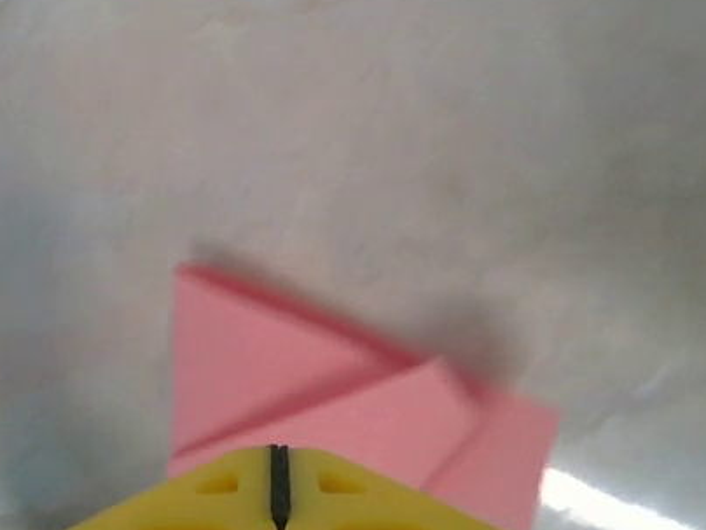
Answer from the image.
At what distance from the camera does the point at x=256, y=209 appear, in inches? It's roughly 6.2 in from the lens.
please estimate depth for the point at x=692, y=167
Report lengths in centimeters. Maybe 10.6 cm.
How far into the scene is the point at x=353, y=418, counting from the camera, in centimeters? Depth: 14.8 cm.
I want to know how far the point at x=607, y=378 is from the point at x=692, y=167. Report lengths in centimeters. Somewhere around 3.7 cm.
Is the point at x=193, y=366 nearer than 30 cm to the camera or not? Yes.
